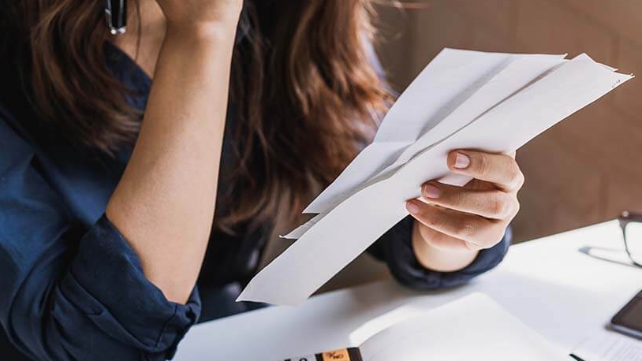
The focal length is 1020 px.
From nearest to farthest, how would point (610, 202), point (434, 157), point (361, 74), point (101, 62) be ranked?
point (434, 157) → point (101, 62) → point (361, 74) → point (610, 202)

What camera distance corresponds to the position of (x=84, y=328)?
0.83 meters

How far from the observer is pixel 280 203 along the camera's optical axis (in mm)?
1185

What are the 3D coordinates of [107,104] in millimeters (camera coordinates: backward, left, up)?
(-1015, 209, 75)

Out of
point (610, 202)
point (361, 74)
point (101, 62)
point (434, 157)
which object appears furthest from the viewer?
point (610, 202)

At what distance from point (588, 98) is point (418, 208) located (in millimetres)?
182

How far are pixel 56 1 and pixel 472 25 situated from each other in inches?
41.5

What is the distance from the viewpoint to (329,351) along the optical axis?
821mm

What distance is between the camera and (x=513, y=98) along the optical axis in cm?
70

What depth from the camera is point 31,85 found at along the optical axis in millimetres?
981

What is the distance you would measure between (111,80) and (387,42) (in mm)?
1141

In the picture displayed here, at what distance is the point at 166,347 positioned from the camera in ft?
2.75

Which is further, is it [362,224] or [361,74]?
[361,74]

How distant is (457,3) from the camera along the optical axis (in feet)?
6.21

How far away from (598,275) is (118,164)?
19.6 inches

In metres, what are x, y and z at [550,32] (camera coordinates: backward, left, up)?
(-1.61, -0.37, 0.24)

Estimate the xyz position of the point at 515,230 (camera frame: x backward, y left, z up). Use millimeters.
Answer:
(-1864, -358, -92)

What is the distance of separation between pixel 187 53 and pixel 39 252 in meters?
0.21

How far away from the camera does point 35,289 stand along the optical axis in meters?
0.85

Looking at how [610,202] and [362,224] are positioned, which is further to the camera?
[610,202]

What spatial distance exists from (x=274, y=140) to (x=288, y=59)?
0.10 meters

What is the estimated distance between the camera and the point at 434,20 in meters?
1.99

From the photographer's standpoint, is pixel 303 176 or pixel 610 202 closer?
pixel 303 176
